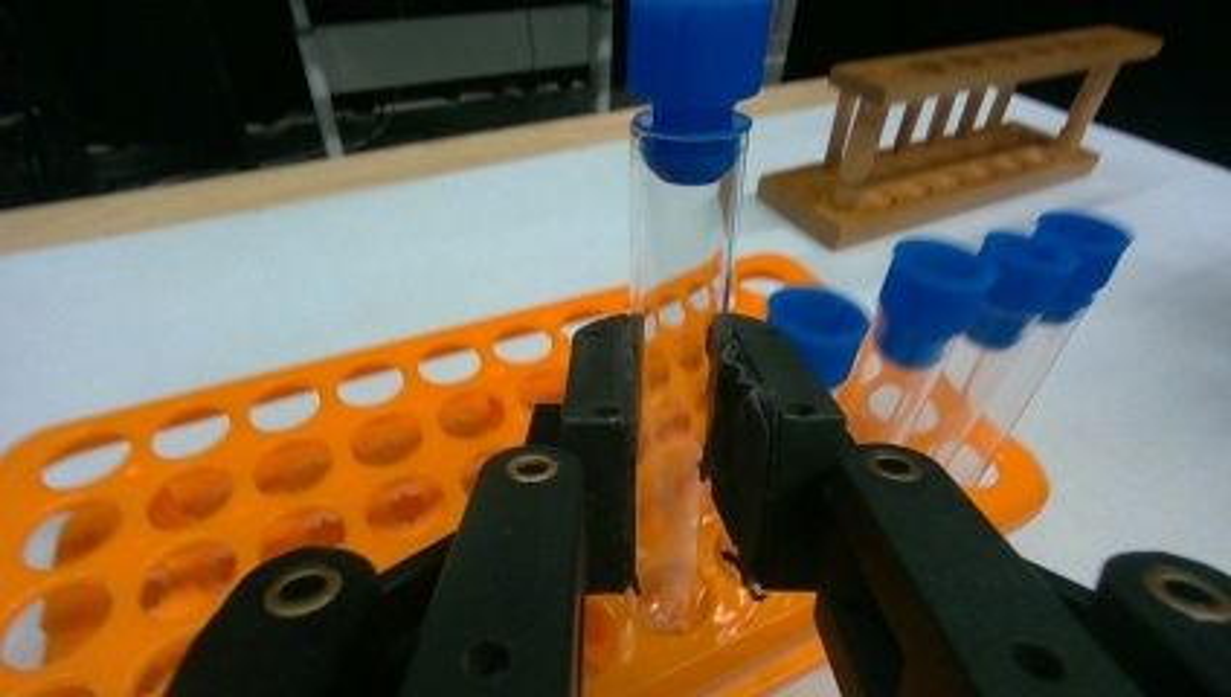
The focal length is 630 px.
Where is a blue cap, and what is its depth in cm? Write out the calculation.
Location: (817, 318)
Edges: (790, 287), (851, 357)
Span in the image = √((851 − 790)² + (357 − 287)²) = 93 px
Real span ≈ 1.4 cm
Depth = focal length × real span ÷ span in the image = 630 × 1.4 ÷ 93 = 9.5 cm
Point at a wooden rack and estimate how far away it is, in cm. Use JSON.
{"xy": [895, 181], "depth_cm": 37.0}
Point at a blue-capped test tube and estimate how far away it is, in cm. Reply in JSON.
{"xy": [939, 280], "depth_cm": 10.1}
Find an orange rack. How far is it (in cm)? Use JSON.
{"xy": [323, 454], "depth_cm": 16.1}
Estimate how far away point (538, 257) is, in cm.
32.1
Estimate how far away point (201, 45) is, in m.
1.31
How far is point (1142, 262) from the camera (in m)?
0.34
